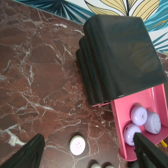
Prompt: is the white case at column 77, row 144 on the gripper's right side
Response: nope

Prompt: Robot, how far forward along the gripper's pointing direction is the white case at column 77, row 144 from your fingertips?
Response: 0.115 m along the approach axis.

